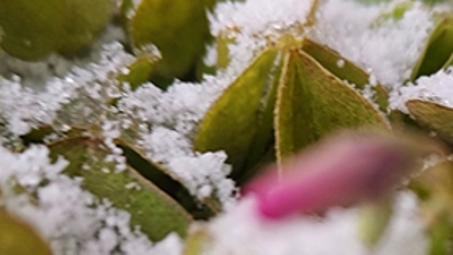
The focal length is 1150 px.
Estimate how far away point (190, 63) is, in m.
0.14
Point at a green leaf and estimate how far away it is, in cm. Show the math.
Position in the image: (121, 187)
Edge pixels: (58, 141), (185, 232)
Span in pixels = sqrt((185 - 58)^2 + (232 - 141)^2) = 156 px
Physical span ≈ 1.5 cm
Depth = focal length * physical span / span in pixels = 1150 * 1.5 / 156 = 11.1 cm
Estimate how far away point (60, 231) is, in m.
0.10
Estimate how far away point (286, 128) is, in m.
0.11
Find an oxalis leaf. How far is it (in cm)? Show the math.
Position in the image: (285, 106)
Edge pixels: (194, 143), (366, 73)
Span in pixels = sqrt((366 - 194)^2 + (143 - 73)^2) = 186 px
Physical span ≈ 1.9 cm
Depth = focal length * physical span / span in pixels = 1150 * 1.9 / 186 = 11.7 cm
